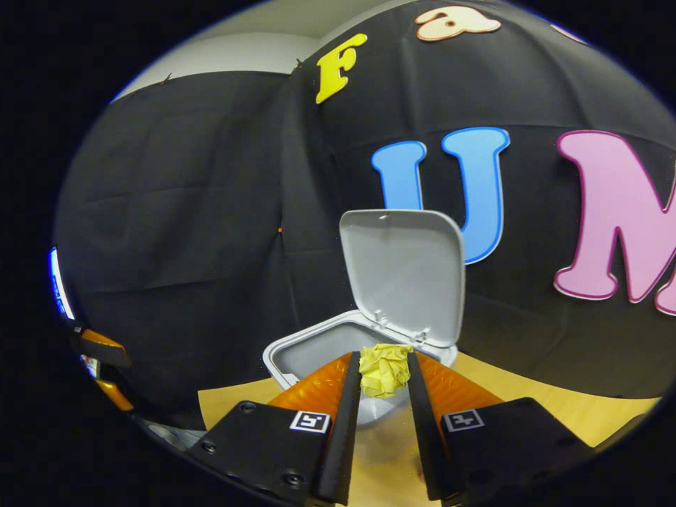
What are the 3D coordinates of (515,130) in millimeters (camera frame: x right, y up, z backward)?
(263, 228, -219)

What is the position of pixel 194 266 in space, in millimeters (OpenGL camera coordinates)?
(-634, -57, -840)

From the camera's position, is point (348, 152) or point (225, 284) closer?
point (348, 152)

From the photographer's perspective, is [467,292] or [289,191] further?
[289,191]

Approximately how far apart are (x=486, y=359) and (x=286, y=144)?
94.6 cm

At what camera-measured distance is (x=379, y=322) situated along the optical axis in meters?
0.335

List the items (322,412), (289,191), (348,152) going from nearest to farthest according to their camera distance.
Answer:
(322,412) → (348,152) → (289,191)

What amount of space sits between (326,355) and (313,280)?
16.75 inches

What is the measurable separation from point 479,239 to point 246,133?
851 mm

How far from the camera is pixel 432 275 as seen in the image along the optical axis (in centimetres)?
23.0

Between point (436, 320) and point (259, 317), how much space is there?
0.746 metres

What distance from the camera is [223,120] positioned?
71.2cm

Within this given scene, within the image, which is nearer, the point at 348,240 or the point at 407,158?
the point at 348,240

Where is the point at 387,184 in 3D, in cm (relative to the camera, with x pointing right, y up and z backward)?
(11.7, 19.4, -51.9)

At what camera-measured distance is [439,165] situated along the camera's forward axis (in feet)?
1.245

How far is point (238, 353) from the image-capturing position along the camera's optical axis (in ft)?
2.821

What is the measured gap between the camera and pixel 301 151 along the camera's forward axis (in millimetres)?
661

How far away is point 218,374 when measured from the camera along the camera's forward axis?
0.821 meters

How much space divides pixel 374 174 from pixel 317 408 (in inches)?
22.61

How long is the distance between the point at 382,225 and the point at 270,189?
578 mm

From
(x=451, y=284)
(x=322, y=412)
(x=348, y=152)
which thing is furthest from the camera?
(x=348, y=152)

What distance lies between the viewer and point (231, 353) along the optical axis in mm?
852

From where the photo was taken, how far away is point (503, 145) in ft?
0.821
